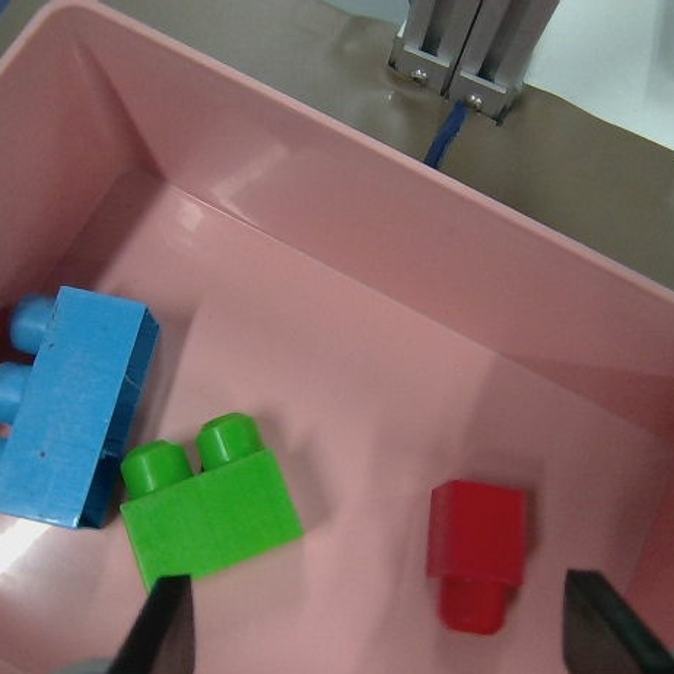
- left or right to line up w/ the red block?
- Right
- What distance along the pointing axis separates the jaws from the red block? Roughly is fine.
- About 12 cm
